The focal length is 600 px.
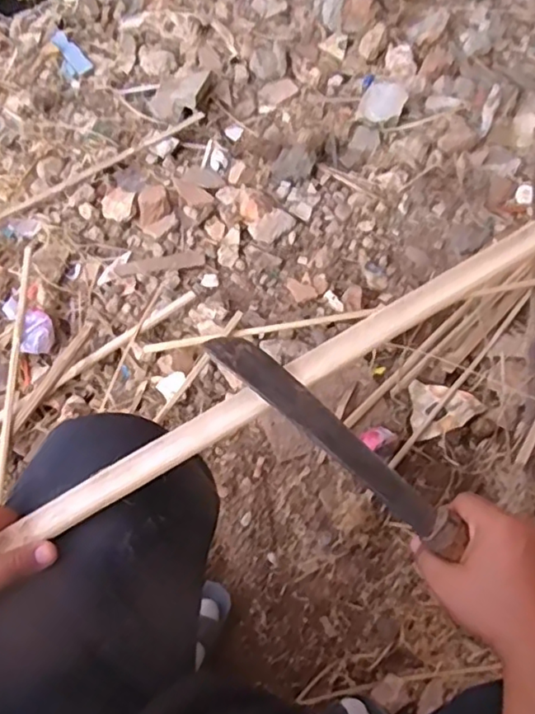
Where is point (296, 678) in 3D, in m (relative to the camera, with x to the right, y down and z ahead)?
(0.038, 0.417, 0.733)

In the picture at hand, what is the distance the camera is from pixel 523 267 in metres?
1.106

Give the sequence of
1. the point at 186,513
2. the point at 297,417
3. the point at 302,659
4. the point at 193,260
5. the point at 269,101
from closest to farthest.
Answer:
the point at 297,417 < the point at 186,513 < the point at 302,659 < the point at 193,260 < the point at 269,101

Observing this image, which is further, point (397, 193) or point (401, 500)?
point (397, 193)

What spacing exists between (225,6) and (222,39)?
185 millimetres

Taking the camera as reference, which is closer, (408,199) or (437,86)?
(408,199)

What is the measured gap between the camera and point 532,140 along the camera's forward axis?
134.0 cm

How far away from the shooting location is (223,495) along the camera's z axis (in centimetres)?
86.0

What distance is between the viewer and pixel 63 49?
1.514 metres

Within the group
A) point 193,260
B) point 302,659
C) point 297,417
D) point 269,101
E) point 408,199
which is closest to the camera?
point 297,417

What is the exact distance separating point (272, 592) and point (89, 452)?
43.6 cm

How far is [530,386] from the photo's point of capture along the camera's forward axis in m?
0.964

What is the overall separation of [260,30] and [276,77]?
198mm

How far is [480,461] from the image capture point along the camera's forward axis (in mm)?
919

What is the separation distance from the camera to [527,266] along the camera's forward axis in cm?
110.9

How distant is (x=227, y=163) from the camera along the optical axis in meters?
1.257

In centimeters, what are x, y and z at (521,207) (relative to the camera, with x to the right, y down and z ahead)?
(46.3, -26.6, 120.9)

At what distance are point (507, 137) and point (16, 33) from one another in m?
1.193

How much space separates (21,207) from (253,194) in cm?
45.0

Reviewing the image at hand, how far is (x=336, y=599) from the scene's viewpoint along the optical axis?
2.619 ft

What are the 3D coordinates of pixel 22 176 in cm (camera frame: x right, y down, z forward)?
(-49.3, -35.5, 121.7)

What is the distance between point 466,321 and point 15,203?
0.871 m

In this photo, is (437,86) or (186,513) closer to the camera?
(186,513)
